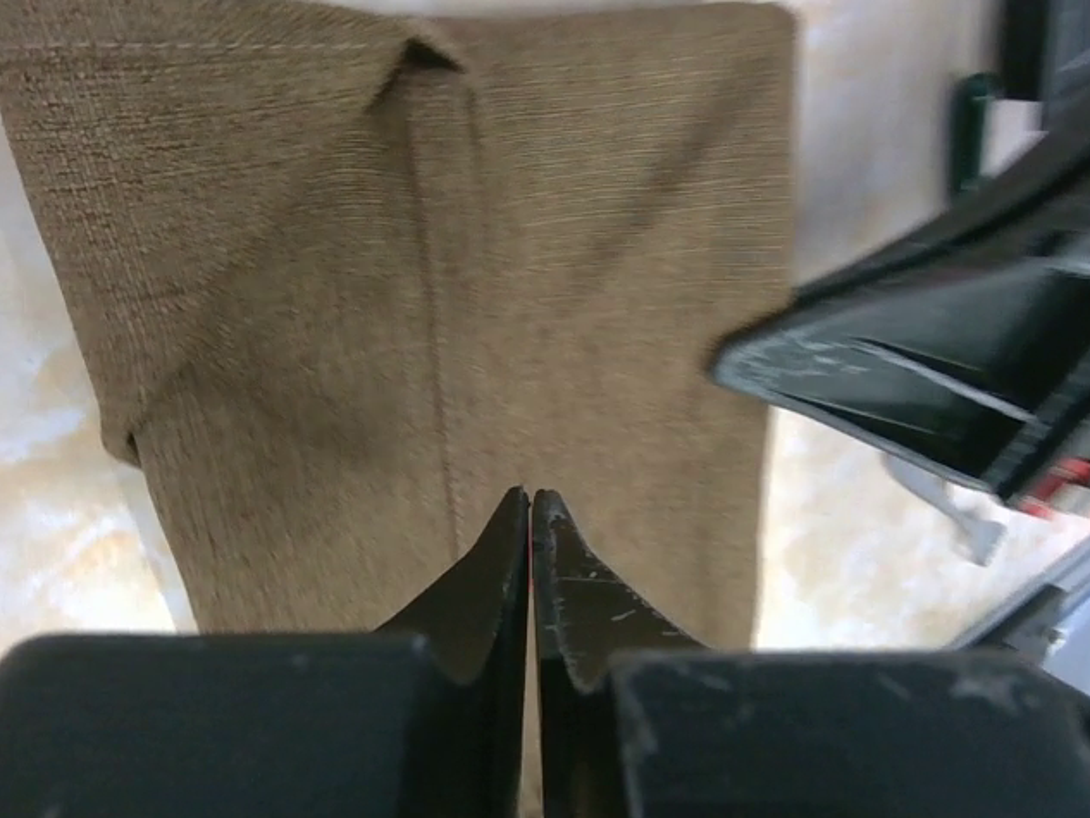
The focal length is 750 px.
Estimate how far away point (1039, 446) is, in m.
0.186
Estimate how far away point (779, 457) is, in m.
0.275
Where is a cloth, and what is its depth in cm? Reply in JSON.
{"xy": [415, 231], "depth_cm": 15.6}
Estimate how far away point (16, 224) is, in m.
0.123
